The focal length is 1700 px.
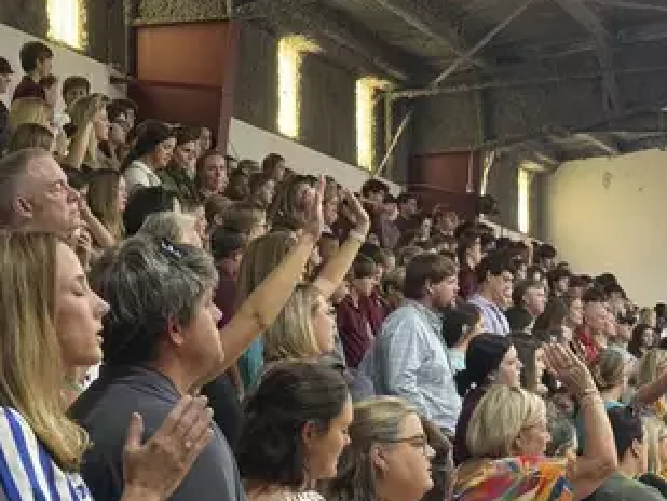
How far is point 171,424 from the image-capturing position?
2.73 m

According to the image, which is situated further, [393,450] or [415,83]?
[415,83]

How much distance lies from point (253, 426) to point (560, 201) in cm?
2369

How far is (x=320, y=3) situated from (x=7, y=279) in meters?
15.2

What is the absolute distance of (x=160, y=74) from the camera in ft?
49.2

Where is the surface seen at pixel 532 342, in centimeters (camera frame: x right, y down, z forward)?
(82, 38, 702)

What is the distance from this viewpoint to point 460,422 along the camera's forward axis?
5823 millimetres

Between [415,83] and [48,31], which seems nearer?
[48,31]

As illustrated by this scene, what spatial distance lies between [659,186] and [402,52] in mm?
7712

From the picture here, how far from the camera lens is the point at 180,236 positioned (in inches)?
187

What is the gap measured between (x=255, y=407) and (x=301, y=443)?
15cm

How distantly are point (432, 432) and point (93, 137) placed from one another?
13.4ft

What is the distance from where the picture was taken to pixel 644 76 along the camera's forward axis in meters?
20.0

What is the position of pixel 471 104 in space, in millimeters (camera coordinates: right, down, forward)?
(1706, -1799, 20971)

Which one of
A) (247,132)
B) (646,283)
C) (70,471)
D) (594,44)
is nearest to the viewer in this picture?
(70,471)

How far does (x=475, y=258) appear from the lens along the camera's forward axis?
13758mm

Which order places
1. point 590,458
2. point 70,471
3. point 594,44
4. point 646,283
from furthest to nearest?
point 646,283 → point 594,44 → point 590,458 → point 70,471

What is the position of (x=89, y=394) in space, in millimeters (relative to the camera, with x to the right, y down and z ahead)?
(-470, 277, 3277)

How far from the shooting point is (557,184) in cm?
2729

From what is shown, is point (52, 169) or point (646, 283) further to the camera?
point (646, 283)

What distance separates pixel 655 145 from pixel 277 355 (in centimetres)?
1955

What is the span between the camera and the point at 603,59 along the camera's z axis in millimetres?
19736

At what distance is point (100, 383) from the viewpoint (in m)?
3.31
